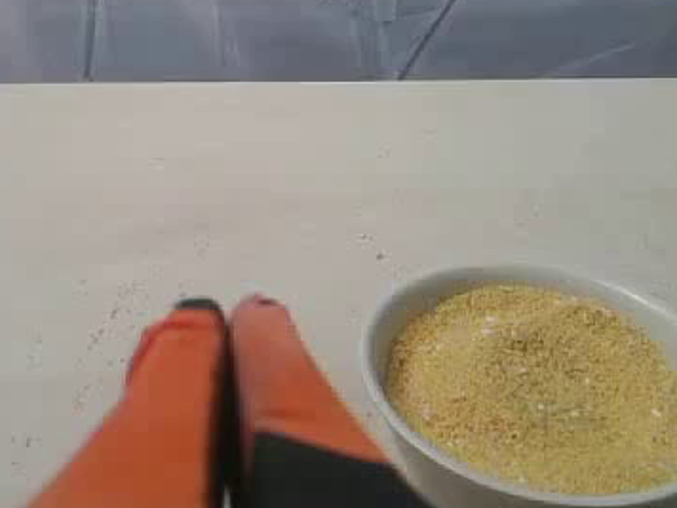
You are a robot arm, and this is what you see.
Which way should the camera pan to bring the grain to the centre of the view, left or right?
Right.
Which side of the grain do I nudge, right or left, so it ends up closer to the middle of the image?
Right.
